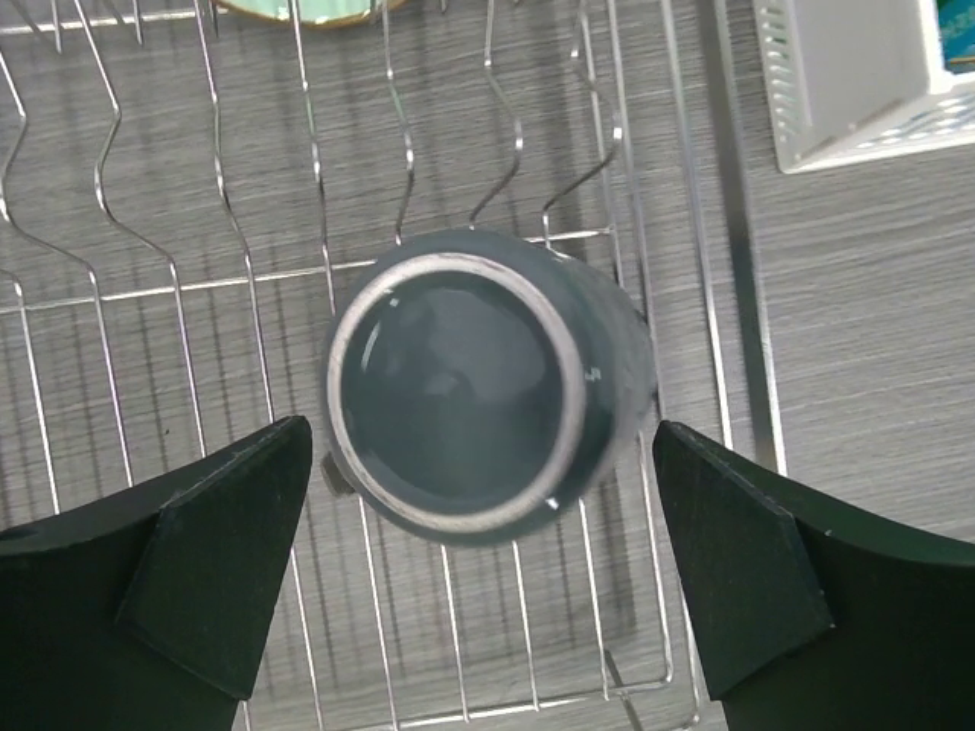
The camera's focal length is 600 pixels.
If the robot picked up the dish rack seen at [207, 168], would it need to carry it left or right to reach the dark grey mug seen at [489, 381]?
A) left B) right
B)

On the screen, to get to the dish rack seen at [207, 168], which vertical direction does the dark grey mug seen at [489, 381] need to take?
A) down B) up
B)

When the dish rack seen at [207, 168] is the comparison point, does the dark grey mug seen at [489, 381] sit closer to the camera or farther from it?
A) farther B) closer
B)

